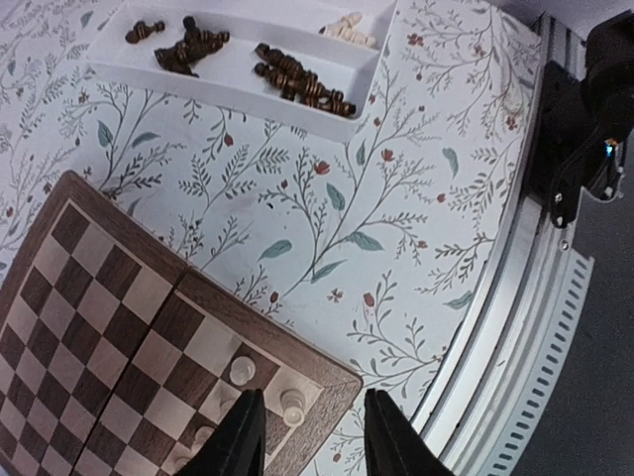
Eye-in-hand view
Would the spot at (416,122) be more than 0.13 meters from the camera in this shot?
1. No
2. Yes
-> 2
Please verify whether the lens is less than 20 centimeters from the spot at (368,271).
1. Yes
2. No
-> 2
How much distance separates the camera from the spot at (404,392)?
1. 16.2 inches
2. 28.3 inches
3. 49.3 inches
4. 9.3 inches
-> 4
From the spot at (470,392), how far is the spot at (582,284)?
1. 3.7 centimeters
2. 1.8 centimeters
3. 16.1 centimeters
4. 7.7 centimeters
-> 3
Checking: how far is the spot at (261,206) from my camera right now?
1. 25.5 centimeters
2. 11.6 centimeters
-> 1
